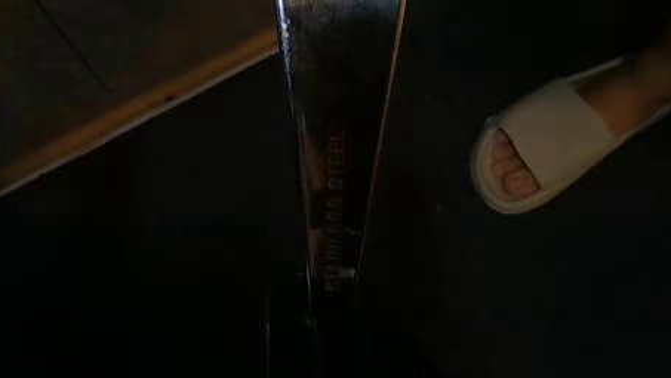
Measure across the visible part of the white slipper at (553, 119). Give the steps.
Physical span ≈ 10.4 cm
Endpoints: (533, 92), (589, 168)
Span in pixels = sqrt((589 - 533)^2 + (168 - 92)^2) = 94 px
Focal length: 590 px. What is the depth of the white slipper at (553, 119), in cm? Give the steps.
Depth = focal length * physical span / span in pixels = 590 * 10.4 / 94 = 65.3 cm
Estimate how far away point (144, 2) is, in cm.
53.0
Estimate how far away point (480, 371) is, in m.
0.640
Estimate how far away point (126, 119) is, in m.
0.731
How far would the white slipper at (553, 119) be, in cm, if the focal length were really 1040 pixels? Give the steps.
Depth = focal length * physical span / span in pixels = 1040 * 10.4 / 94 = 115.1 cm
